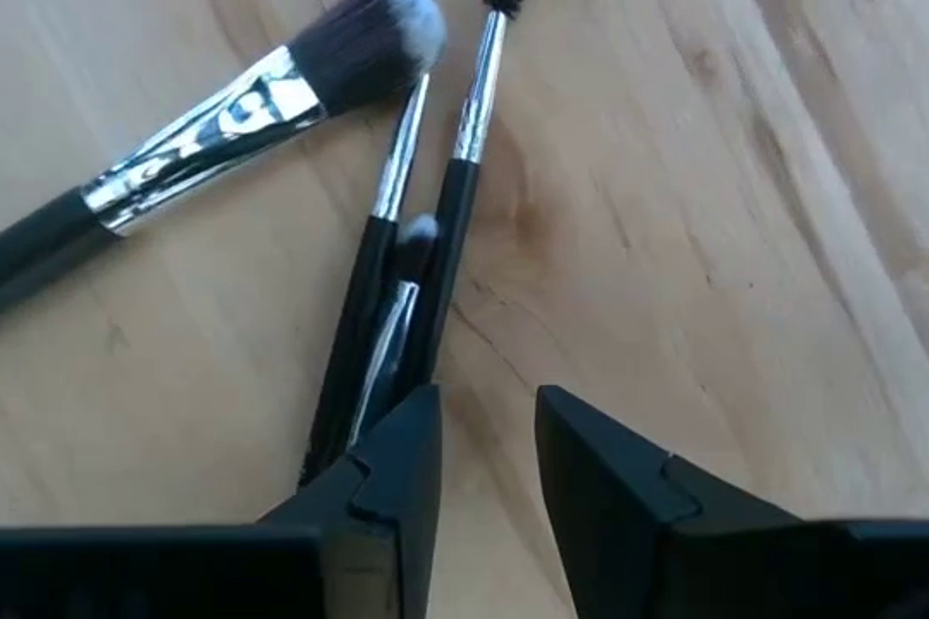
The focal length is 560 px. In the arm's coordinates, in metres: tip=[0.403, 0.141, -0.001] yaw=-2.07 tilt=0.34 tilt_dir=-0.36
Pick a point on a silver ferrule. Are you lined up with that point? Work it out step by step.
Silver ferrule: pixel (141, 172)
Spot straight below the gripper: (496, 400)
Offset right in the picture ~ -0.066 m
Offset up in the picture ~ 0.045 m
Picture right, in the arm's axes = (cos(yaw), sin(yaw)) = (cos(-2.07), sin(-2.07)) = (-0.479, -0.878)
Picture up, in the arm's axes = (-sin(yaw), cos(yaw)) = (0.878, -0.479)
Move = offset right * picture right + offset up * picture up = -0.066 * (-0.479, -0.878) + 0.045 * (0.878, -0.479) = (0.071, 0.036) m
Target = tip + move = (0.403, 0.141) + (0.071, 0.036) = (0.474, 0.177) m
Distance to move = sqrt(0.071**2 + 0.036**2) = 0.080 m
Lined up (within 0.02 m)? 0.080 >= 0.02, so no
